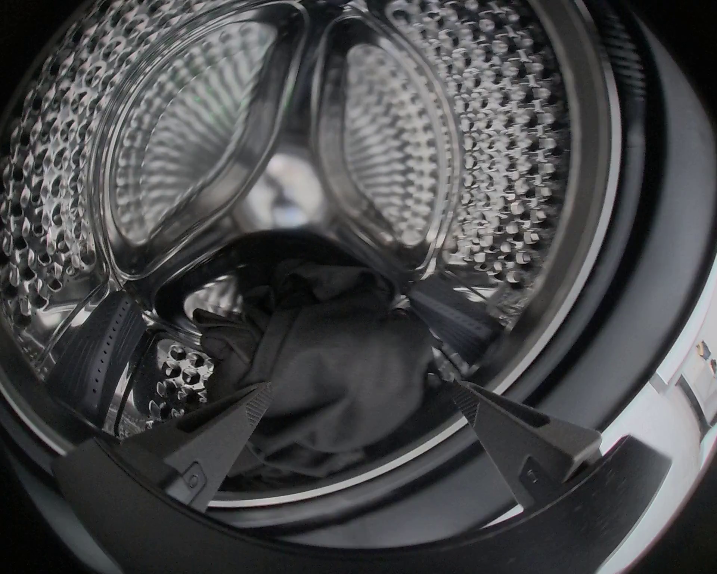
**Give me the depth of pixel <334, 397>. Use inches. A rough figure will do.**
Approximately 4 in.

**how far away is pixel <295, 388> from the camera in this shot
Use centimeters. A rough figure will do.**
11 cm, roughly.

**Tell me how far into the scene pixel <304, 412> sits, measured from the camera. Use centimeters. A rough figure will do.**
About 10 cm from the camera.

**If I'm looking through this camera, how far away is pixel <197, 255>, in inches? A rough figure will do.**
The depth is 7 in.

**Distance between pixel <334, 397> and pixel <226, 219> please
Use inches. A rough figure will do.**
approx 7 in

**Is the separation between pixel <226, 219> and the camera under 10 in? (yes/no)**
Yes.

